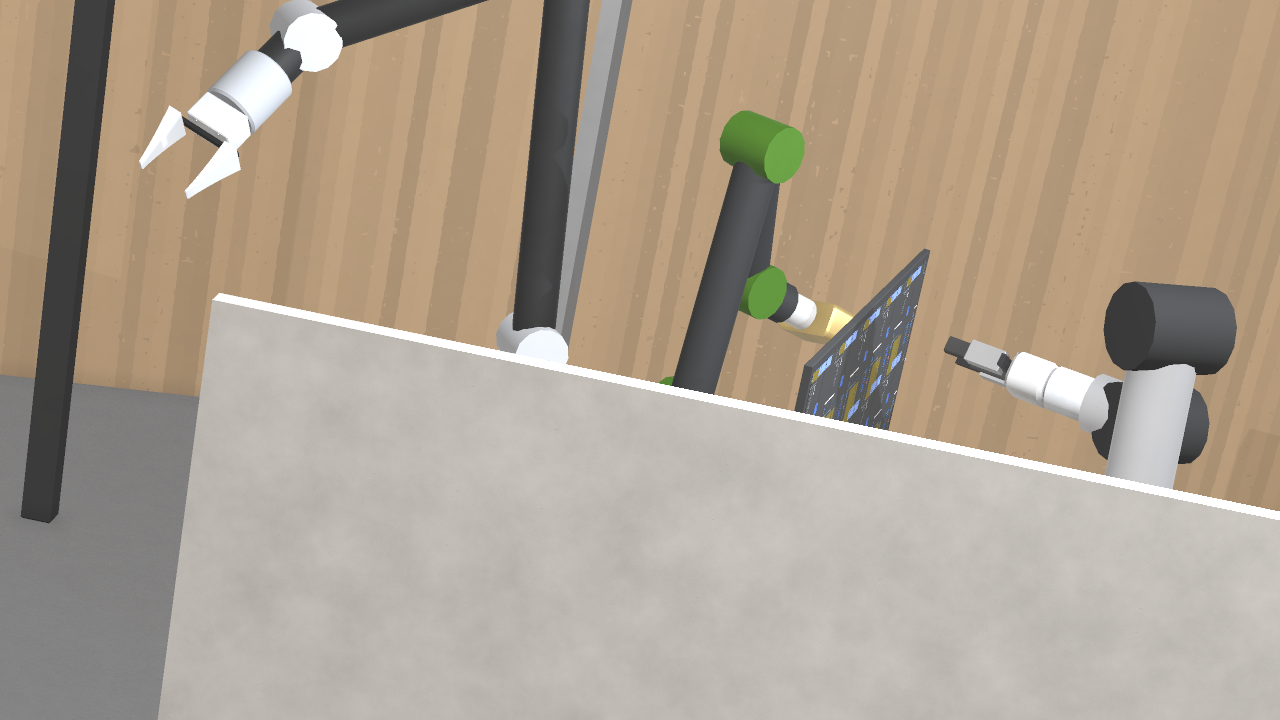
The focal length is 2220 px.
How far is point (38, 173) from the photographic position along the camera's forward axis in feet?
17.177

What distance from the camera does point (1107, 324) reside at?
2.243 metres

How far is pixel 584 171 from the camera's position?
425.6cm

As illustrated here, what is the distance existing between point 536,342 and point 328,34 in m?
0.468

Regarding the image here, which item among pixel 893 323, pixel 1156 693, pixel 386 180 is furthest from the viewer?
pixel 386 180

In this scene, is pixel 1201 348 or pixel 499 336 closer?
pixel 1201 348

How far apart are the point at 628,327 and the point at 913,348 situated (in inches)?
29.79

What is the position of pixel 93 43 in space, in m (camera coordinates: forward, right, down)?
(4.326, -1.063, -0.616)

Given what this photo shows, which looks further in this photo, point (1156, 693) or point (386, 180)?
point (386, 180)

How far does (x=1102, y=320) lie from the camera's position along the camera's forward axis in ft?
19.149

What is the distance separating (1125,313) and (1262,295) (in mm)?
3858

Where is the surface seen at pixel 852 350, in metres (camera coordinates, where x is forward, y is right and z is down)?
(2.172, 0.208, -0.009)

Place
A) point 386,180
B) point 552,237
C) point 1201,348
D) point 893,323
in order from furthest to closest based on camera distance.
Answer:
1. point 386,180
2. point 552,237
3. point 893,323
4. point 1201,348

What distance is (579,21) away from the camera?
2.725m

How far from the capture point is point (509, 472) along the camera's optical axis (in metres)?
1.759

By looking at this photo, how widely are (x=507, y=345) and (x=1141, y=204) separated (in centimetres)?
324.8

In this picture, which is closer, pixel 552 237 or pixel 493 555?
pixel 493 555

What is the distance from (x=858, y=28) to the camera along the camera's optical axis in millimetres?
5454

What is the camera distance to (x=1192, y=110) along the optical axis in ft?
18.626

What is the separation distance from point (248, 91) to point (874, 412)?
853 mm

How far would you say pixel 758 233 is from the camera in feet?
8.791

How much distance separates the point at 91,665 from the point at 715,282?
6.284 ft

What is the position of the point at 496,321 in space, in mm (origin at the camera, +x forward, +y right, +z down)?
(5554, -358, -96)
